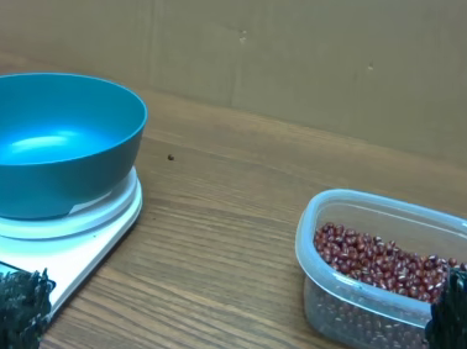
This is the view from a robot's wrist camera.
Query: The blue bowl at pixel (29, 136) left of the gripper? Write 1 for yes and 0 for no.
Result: 1
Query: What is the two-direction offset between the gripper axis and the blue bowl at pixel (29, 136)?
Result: left: 8.4 inches, then down: 3.1 inches
